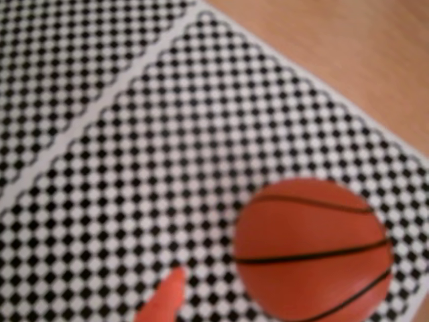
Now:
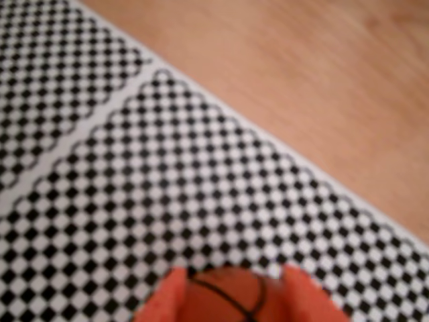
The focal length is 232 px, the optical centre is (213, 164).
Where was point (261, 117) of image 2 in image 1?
[300, 56]
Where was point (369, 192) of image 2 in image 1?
[399, 126]
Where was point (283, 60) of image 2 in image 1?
[322, 1]
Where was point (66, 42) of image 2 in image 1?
out of view
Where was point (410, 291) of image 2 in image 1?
out of view
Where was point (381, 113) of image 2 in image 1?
[414, 55]
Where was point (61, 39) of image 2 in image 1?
out of view
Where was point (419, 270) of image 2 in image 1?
out of view
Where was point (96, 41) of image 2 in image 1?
out of view
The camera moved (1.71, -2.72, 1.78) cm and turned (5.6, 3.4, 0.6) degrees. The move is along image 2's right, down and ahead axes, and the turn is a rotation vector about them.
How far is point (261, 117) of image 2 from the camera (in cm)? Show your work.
Match in image 1: (300, 56)
Lens distortion: small
Without the rotation = (300, 56) rotated by (-5.6, -3.4, -0.6) degrees = (281, 83)
Shift in y = 83 − 117 = -34 px
Pixels from centre = 83 − 164 = -81 px
Depth = (focal length × move down − pixels from centre × move ahead) / shift = (232 × (-2.72) − (-81) × 1.78) / (-34) = (-631.04 − (-144.18)) / (-34) = -486.86 / (-34) = 14.3 cm
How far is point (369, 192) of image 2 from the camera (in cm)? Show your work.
Match in image 1: (399, 126)
Lens distortion: small
Without the rotation = (399, 126) rotated by (-5.6, -3.4, -0.6) degrees = (375, 148)
Shift in y = 148 − 192 = -44 px
Pixels from centre = 148 − 164 = -16 px
Depth = (focal length × move down − pixels from centre × move ahead) / shift = (232 × (-2.72) − (-16) × 1.78) / (-44) = (-631.04 − (-28.48)) / (-44) = -602.56 / (-44) = 13.7 cm
